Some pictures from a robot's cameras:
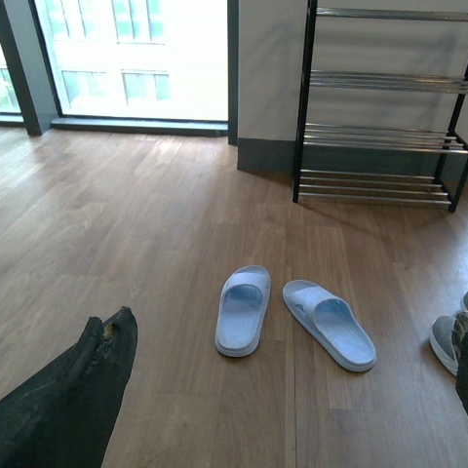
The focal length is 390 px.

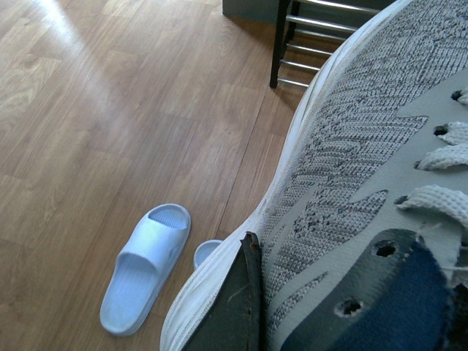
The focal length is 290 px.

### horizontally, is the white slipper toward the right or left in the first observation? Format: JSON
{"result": "right"}

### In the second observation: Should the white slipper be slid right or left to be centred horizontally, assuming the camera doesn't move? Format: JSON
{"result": "right"}

